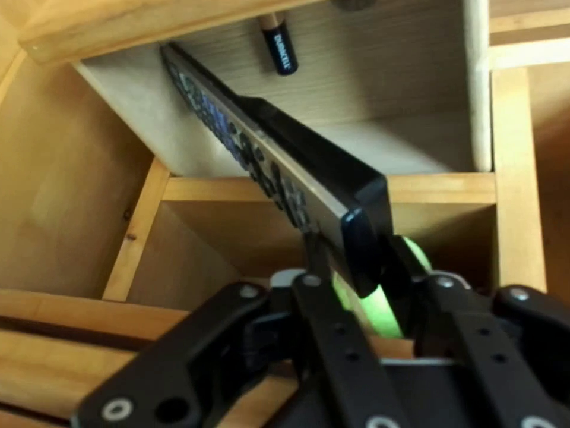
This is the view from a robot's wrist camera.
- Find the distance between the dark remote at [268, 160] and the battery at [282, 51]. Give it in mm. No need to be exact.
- Roughly 87 mm in a straight line.
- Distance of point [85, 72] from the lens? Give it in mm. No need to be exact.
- The depth is 221 mm.
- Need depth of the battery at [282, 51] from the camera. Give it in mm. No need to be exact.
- Close to 240 mm.
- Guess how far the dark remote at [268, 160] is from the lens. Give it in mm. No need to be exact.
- 184 mm.
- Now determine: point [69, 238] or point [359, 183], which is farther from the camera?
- Point [69, 238] sits farther back.
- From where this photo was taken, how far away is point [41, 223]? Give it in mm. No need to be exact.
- It's 311 mm away.
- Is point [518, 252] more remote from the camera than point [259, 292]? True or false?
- true
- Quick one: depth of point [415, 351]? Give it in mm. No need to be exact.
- Roughly 139 mm.
